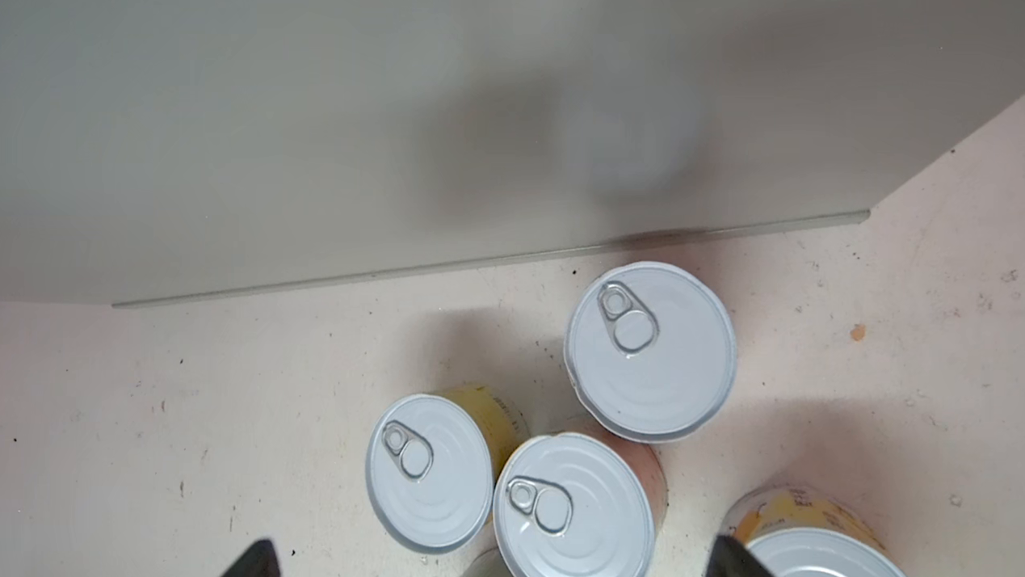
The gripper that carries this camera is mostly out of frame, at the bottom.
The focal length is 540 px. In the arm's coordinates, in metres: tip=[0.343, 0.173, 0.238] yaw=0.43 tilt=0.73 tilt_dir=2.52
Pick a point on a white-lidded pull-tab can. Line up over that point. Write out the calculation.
White-lidded pull-tab can: at (447, 436)
Spot straight below the gripper: (625, 435)
Error right in the image ≈ -0.089 m
Error up in the image ≈ -0.005 m
Image right, in the arm's axes = (cos(yaw), sin(yaw)) = (cos(0.43), sin(0.43)) = (0.909, 0.417)
Image up, in the arm's axes = (-sin(yaw), cos(yaw)) = (-0.417, 0.909)
Move = error right × image right + error up × image up = -0.089 × (0.909, 0.417) + (-0.005) × (-0.417, 0.909) = (-0.079, -0.042) m
Goal = tip + move = (0.343, 0.173) + (-0.079, -0.042) = (0.264, 0.131) m
Distance to move = √((-0.079)² + (-0.042)²) = 0.089 m
Lined up before the move (within 0.02 m)? 0.089 ≥ 0.02, so no
